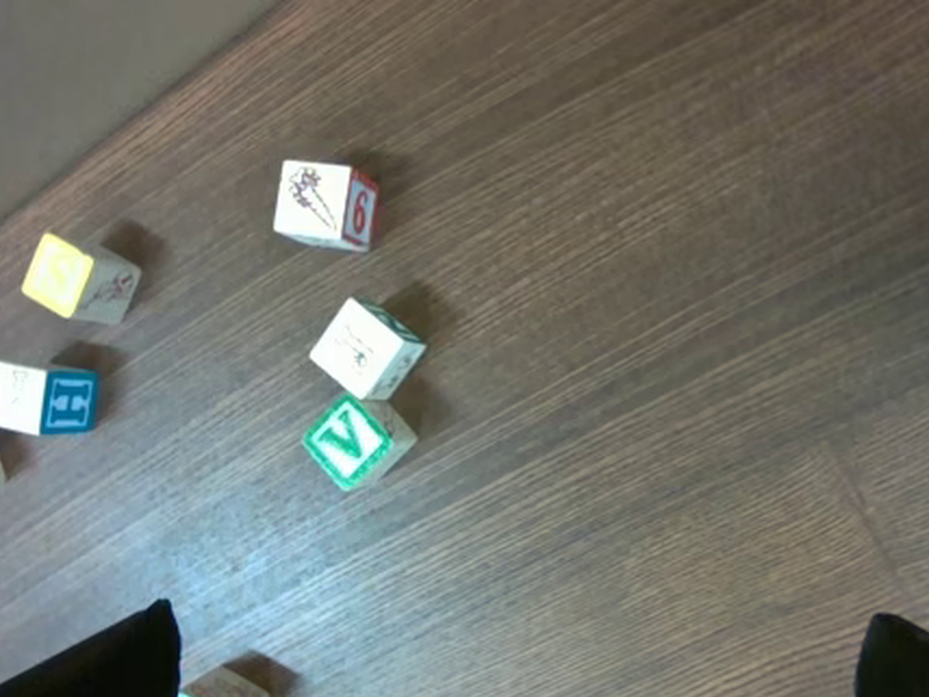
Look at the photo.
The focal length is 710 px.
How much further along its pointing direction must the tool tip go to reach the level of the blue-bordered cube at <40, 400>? About 206 millimeters.
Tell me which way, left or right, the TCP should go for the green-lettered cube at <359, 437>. Left.
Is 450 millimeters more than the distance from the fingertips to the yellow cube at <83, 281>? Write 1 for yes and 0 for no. 1
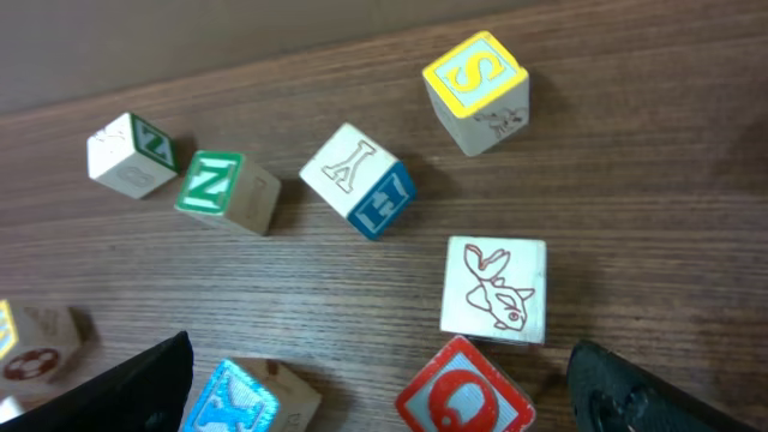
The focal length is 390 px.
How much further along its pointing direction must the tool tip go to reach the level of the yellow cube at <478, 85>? About 76 millimeters.
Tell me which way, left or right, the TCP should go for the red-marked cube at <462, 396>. Right.
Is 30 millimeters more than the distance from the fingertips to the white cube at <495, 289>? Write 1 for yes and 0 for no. 0
